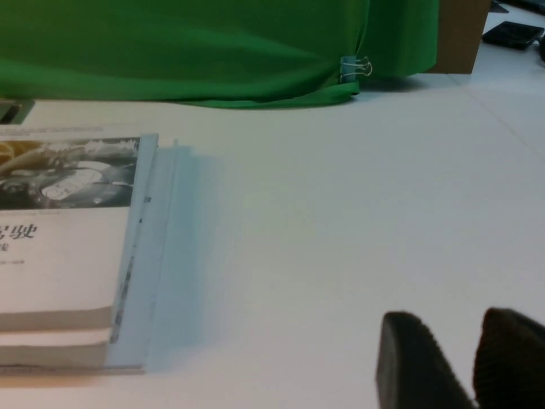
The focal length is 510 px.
**Looking at this photo, what's the depth of the spot at (28, 37)? Answer in metres.**
I'd estimate 0.472 m.

**Camera distance of the spot at (189, 32)? Answer in metres.**
Its depth is about 0.482 m.

**Estimate depth: the spot at (140, 264). Answer in metres.**
Around 0.299 m.

**The spot at (520, 44): how much farther than the spot at (171, 48)? Answer in metres.**
0.184 m.

**Say whether the spot at (340, 90) is located less than 0.86 m from the camera that shot this.**
Yes.

**Find out if the spot at (485, 208) is farther than 0.9 m from the camera**
No.

**What is the Euclidean distance between the spot at (140, 264) and the spot at (28, 37)? Answer in metres.**
I'd say 0.294 m.

